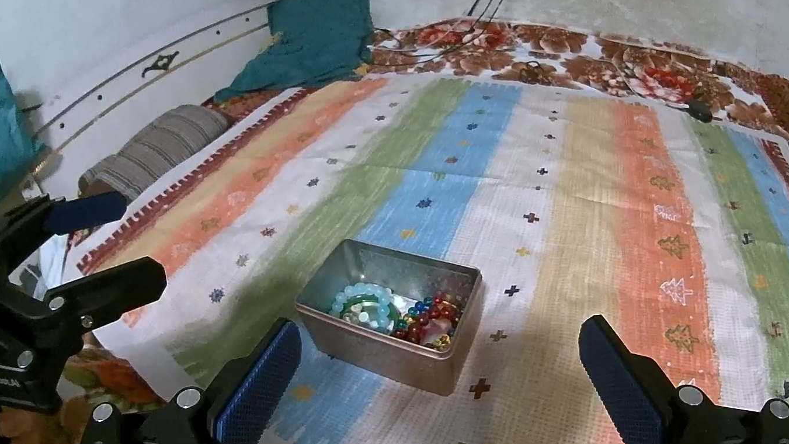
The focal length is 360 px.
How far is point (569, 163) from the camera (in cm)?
52.8
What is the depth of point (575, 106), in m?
0.69
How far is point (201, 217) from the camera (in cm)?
49.0
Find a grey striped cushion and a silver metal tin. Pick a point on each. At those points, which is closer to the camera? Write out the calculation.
Grey striped cushion: pixel (178, 133), depth ≈ 65.2 cm
Silver metal tin: pixel (412, 276), depth ≈ 34.2 cm
Comparison: 34.2 < 65.2
Answer: silver metal tin
